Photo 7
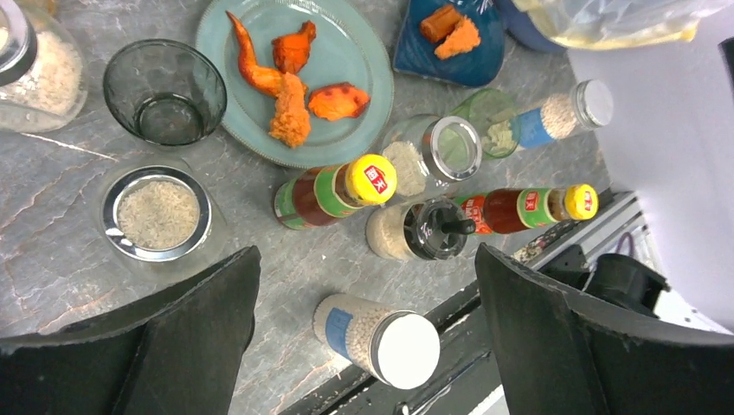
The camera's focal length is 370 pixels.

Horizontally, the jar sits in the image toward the left.
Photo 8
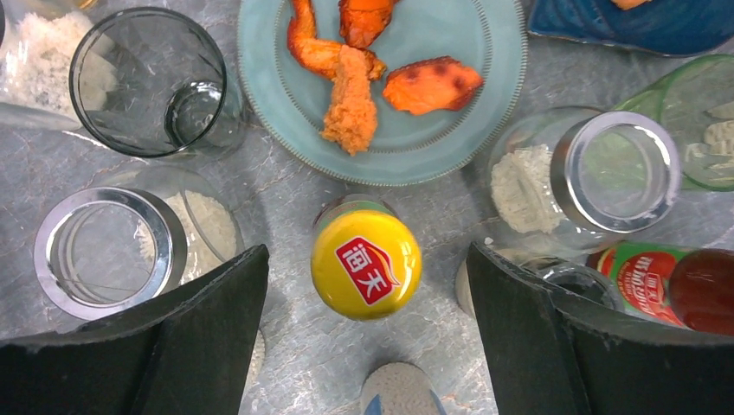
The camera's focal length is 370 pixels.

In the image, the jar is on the right.
